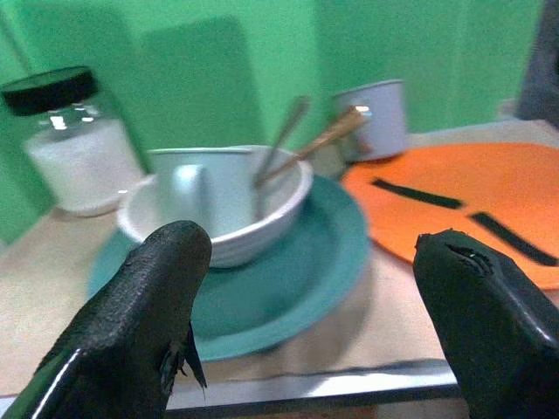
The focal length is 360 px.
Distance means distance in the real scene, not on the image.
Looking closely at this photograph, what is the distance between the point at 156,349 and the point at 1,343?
30.7 cm

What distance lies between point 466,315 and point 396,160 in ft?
1.175

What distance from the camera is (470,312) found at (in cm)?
7.3

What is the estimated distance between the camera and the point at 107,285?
2.66 inches

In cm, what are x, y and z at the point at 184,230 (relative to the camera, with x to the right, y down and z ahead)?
(-2.5, 0.5, 9.0)

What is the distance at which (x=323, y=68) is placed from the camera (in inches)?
17.01

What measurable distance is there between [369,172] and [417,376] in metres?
0.233

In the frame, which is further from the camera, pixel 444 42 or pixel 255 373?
pixel 444 42

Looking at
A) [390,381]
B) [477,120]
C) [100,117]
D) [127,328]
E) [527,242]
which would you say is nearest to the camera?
[127,328]

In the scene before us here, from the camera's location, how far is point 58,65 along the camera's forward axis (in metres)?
0.426

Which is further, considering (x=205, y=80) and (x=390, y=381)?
(x=205, y=80)

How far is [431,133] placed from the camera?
0.480 m

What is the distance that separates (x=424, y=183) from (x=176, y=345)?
0.347 meters

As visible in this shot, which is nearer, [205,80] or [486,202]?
[486,202]

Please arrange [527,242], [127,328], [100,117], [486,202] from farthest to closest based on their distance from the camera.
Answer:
[100,117]
[486,202]
[527,242]
[127,328]

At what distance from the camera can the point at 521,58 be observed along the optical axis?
429mm

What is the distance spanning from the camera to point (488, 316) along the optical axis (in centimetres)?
6.7

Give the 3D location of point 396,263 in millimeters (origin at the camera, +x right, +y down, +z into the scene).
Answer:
(94, 43, 288)

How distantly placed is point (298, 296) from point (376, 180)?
18.1 cm

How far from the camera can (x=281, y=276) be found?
0.287 m

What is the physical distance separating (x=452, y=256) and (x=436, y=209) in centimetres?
27.4

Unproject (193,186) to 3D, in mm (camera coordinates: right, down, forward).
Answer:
(-58, -16, 234)

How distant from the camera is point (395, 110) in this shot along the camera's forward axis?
383 millimetres
